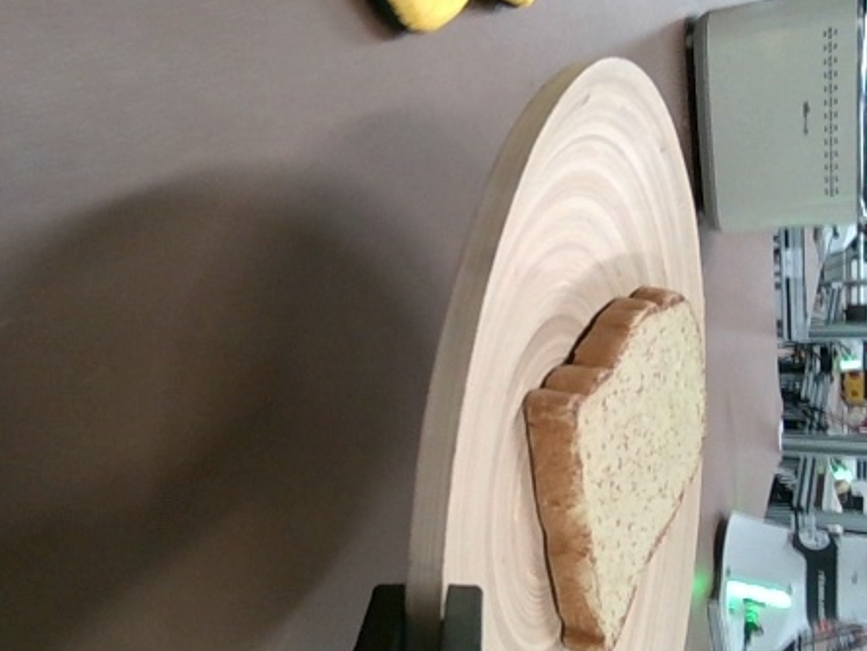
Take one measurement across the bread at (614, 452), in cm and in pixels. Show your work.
Actual size ≈ 13.4 cm
Endpoints: (614, 301), (614, 644)
Apparent size = 644 − 301 = 343 px
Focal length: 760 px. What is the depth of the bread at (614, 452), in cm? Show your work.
Depth = focal length × actual size / apparent size = 760 × 13.4 / 343 = 29.7 cm
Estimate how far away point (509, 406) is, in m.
0.235
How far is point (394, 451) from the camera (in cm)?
33.9
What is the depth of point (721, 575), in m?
1.019
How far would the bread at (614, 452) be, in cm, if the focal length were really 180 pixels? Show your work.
Depth = focal length × actual size / apparent size = 180 × 13.4 / 343 = 7.0 cm
